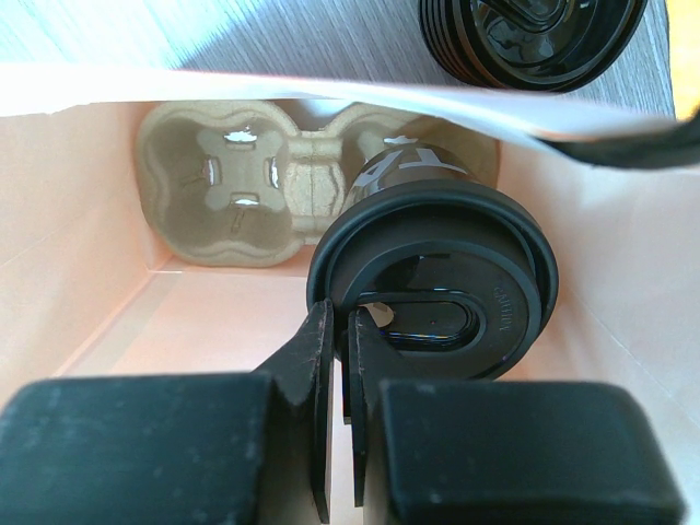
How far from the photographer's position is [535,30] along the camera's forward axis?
0.203 meters

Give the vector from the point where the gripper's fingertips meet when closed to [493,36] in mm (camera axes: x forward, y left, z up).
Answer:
(52, -70, 125)

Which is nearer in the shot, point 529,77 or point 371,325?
point 371,325

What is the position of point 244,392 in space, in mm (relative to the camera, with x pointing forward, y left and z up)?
(39, 10, -12)

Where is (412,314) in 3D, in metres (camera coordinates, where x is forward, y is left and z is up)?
(0.149, -0.021, -0.018)

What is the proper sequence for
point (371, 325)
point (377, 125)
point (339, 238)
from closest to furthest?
1. point (371, 325)
2. point (339, 238)
3. point (377, 125)

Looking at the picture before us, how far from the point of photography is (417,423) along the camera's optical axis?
0.036 meters

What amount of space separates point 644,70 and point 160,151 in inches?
12.18

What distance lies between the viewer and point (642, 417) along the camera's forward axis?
3.3cm

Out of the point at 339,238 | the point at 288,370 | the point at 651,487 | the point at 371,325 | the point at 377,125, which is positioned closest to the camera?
the point at 651,487

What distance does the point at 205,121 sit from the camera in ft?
0.899

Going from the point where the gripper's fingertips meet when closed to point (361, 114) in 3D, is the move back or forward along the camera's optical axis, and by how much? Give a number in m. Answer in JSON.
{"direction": "forward", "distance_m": 0.106}

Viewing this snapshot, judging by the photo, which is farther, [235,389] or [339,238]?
[339,238]

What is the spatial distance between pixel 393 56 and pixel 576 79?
11.2cm

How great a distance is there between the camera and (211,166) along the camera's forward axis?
0.292 m

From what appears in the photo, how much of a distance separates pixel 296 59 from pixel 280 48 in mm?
12

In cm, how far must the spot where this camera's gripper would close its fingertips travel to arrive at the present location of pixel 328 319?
2.4

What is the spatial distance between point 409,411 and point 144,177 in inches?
10.96

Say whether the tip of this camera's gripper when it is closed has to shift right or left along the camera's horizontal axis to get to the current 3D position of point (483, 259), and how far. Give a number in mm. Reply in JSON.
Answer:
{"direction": "right", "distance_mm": 44}

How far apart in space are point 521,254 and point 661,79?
0.223 m

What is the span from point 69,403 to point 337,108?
272 mm

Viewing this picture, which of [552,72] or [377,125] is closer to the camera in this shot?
[552,72]

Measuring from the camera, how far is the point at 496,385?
0.034m

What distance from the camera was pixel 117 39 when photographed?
265mm

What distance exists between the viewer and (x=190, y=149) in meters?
0.282

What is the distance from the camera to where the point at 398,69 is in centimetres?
26.9

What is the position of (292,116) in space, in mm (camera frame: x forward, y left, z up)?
(283, 39, 96)
